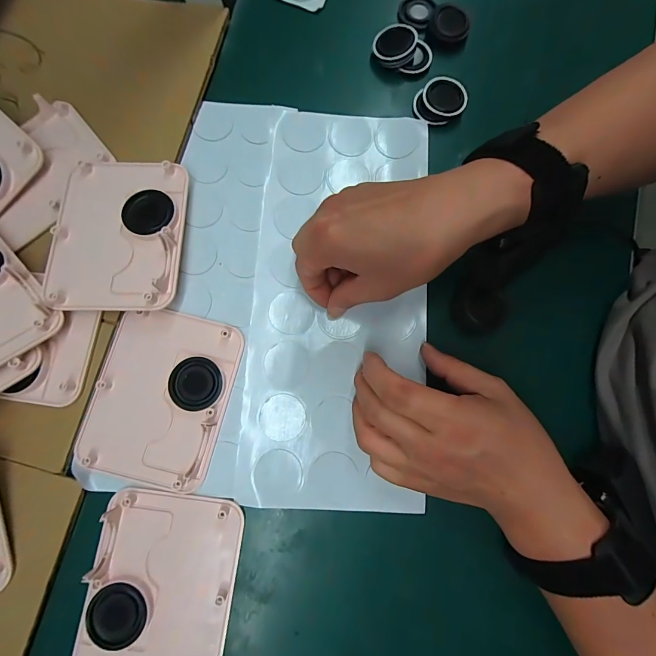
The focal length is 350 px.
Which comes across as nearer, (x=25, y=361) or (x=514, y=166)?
(x=514, y=166)

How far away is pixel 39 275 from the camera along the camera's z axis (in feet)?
0.904

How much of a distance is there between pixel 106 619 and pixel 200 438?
12.5 centimetres

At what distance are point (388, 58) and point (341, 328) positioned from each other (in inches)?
9.84

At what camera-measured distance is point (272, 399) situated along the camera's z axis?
0.268m

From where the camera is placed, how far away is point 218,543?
9.78 inches

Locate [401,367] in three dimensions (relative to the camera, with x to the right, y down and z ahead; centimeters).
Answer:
(5.8, 3.1, 27.7)

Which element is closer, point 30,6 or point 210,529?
point 210,529

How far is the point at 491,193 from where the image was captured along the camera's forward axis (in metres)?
0.193

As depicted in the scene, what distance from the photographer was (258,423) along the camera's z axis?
0.867 feet

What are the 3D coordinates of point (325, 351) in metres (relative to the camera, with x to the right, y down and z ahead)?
(-0.002, 0.019, 0.279)

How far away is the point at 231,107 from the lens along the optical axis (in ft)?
1.031

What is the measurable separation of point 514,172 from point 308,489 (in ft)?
0.802

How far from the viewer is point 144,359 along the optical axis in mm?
269

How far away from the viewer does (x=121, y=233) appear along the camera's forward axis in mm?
270

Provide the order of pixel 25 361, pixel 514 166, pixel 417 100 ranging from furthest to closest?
pixel 417 100, pixel 25 361, pixel 514 166

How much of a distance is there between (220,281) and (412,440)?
0.190 meters

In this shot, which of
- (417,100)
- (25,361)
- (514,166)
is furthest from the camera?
(417,100)

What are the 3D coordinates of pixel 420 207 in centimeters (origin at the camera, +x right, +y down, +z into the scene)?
(5.3, -6.9, 19.9)

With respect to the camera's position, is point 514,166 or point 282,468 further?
point 282,468

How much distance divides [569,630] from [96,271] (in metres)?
0.409

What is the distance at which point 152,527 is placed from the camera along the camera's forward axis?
9.69 inches

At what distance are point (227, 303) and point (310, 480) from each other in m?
0.151
